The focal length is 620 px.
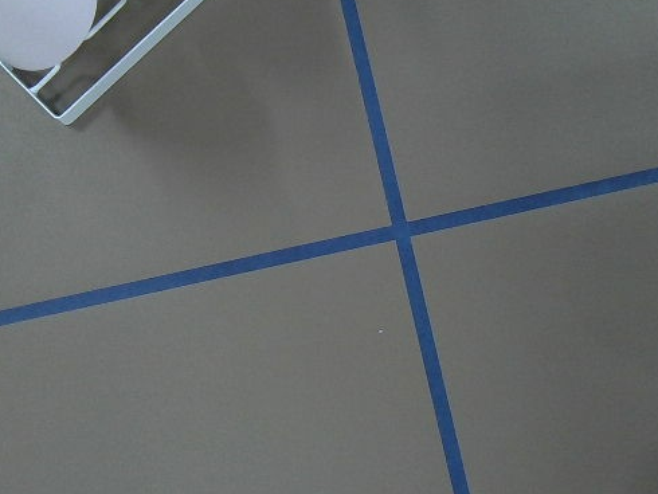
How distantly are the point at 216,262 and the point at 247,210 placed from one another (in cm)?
4.0

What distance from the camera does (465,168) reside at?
0.416 meters

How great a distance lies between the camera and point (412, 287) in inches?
16.09

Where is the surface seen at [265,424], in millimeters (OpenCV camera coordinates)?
(-41, 115, 403)

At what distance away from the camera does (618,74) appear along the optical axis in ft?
1.374

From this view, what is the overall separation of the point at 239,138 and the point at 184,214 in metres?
0.063

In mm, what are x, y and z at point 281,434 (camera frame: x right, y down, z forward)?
(-31, 121, 402)

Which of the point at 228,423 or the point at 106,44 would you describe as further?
the point at 106,44

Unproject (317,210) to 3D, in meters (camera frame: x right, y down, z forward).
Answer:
(-0.008, -0.025, 0.416)

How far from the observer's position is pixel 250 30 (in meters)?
0.431

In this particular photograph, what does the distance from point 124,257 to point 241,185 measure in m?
0.091

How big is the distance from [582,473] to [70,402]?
334mm

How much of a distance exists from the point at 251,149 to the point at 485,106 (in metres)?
0.159

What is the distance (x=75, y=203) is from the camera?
1.386ft

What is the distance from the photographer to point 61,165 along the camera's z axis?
16.75 inches

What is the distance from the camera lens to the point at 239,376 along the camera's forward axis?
16.01 inches

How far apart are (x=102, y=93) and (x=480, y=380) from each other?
31.7 centimetres

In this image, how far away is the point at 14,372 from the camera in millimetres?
412

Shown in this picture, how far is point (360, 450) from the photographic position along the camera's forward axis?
0.399 m

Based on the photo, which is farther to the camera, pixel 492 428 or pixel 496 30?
pixel 496 30
